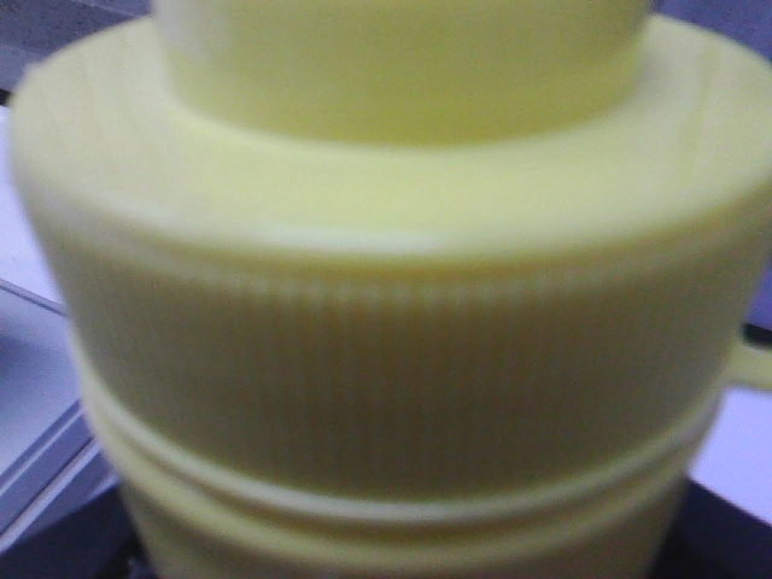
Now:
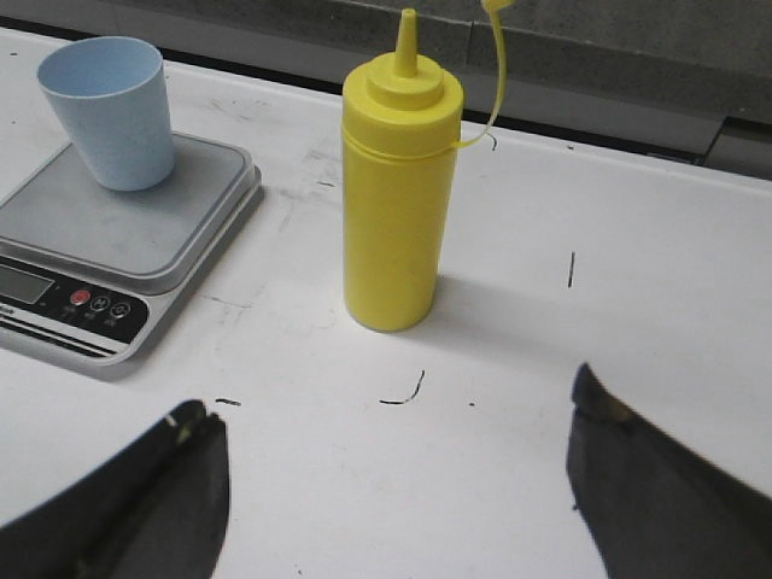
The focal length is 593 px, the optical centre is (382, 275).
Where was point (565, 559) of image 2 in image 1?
out of view
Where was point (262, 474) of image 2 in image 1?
out of view
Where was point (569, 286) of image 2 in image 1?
out of view
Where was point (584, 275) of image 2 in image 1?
out of view
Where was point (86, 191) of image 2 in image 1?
out of view
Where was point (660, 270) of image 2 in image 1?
out of view
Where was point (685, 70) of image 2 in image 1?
out of view
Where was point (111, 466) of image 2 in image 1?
on the gripper
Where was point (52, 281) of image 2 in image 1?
out of view
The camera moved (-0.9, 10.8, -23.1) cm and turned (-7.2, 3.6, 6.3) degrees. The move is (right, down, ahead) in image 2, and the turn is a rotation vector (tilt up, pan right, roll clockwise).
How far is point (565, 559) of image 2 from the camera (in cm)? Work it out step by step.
In image 1: out of view, so can't triangulate
Estimated depth ≈ 31.0 cm
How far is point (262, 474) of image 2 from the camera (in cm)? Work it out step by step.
In image 1: out of view, so can't triangulate
Estimated depth ≈ 33.2 cm
